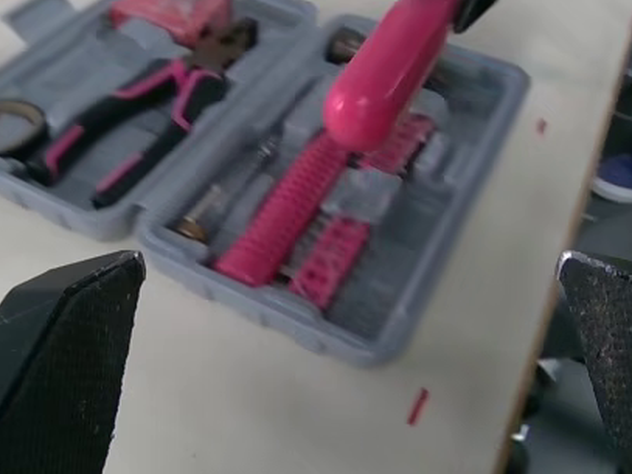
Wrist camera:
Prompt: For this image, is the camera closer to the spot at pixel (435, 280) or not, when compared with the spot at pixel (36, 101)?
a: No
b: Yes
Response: b

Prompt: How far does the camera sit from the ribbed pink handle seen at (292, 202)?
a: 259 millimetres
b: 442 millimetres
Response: a

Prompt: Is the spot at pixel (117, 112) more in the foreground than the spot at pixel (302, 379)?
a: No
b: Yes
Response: a

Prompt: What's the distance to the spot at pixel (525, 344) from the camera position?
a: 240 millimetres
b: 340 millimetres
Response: a

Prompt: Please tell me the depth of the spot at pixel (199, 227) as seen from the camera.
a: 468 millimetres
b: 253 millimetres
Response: b

